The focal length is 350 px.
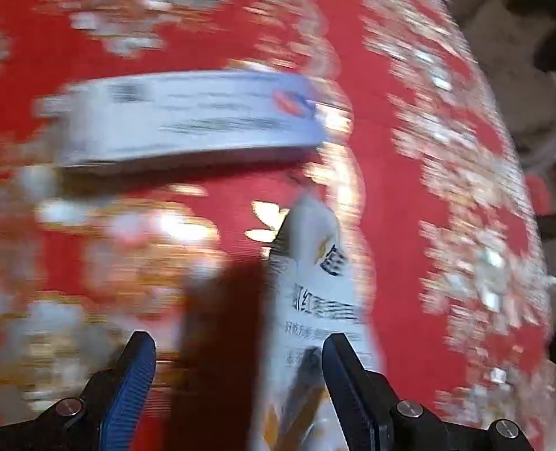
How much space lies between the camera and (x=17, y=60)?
0.431ft

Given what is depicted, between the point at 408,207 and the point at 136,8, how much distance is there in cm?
20.6

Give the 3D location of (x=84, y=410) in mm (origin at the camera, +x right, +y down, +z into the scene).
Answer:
(-45, 44, 65)

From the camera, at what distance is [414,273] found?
190mm

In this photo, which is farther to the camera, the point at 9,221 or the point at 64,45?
the point at 64,45

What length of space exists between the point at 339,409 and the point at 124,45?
0.196m

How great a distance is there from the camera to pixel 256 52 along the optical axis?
0.197 metres

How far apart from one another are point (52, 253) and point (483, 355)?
257mm

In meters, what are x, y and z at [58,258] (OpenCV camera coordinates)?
(-0.083, 0.011, 0.115)

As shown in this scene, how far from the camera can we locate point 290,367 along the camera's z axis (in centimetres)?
10.7

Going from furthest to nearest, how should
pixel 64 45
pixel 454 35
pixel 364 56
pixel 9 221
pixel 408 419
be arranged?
pixel 454 35
pixel 364 56
pixel 64 45
pixel 9 221
pixel 408 419

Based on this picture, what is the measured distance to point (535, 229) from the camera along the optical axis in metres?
0.300

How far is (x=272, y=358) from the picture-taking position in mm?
103

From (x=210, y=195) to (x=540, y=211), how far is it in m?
1.578

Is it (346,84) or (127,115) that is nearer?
(127,115)

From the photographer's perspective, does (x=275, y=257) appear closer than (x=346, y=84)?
Yes

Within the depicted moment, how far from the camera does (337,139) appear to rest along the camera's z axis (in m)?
0.198

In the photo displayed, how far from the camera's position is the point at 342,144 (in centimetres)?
19.8

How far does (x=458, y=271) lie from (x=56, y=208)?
230 mm

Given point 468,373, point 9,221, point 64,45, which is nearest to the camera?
point 9,221

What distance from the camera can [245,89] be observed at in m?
0.155

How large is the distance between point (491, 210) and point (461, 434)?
24.0cm

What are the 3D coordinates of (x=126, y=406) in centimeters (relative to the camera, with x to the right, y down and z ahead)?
(-3.9, 4.7, 7.7)
